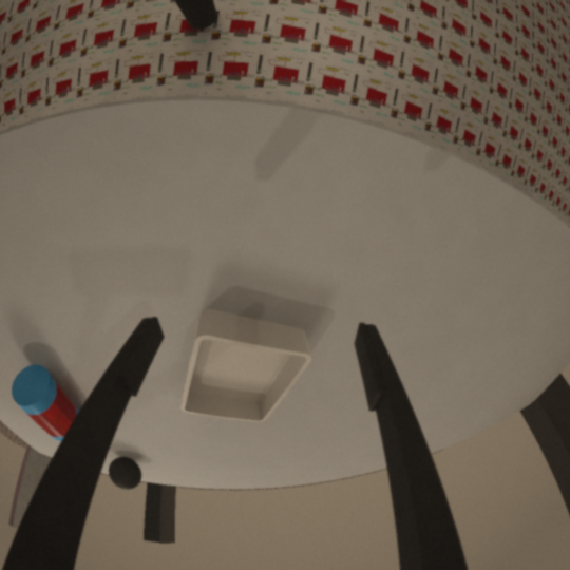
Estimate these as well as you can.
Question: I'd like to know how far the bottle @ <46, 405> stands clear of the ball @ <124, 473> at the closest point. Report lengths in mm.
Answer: 113

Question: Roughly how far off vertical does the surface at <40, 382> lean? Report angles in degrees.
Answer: 0

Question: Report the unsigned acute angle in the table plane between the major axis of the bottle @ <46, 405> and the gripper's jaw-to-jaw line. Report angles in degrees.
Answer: 82

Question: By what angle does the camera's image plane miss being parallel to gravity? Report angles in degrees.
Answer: 54

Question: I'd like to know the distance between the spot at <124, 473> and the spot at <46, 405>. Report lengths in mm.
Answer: 207

